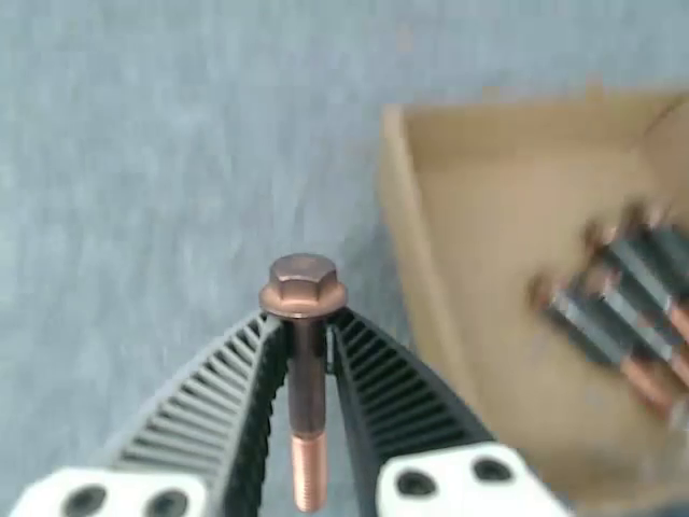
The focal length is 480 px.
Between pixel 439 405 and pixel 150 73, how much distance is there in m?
0.21

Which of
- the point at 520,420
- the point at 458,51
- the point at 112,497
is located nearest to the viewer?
the point at 112,497

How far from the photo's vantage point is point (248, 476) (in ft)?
0.28

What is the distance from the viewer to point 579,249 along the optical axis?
21.4cm

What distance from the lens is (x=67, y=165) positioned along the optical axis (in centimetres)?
21.6

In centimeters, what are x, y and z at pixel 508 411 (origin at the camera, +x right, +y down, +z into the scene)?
(6.4, 5.8, 18.8)

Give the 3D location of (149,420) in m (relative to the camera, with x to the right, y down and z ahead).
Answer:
(-0.033, 0.027, 0.083)

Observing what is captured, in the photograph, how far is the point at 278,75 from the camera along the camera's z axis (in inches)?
9.17

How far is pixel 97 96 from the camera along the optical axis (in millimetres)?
227

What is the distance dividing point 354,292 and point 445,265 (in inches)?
1.61

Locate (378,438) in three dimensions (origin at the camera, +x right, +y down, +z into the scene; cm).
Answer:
(0.6, 3.0, 8.3)

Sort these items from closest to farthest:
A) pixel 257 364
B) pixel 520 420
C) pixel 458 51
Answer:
1. pixel 257 364
2. pixel 520 420
3. pixel 458 51

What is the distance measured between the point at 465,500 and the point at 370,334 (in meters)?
0.05

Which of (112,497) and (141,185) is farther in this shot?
(141,185)

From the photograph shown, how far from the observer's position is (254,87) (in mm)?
230

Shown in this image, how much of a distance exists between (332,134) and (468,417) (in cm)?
16.6

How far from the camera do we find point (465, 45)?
10.23 inches

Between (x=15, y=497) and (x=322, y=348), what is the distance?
0.14 metres

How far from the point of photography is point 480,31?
0.27 m

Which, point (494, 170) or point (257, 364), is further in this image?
point (494, 170)

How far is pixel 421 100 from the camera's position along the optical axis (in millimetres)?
240

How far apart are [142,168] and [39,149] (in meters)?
0.05

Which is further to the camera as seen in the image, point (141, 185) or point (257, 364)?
point (141, 185)
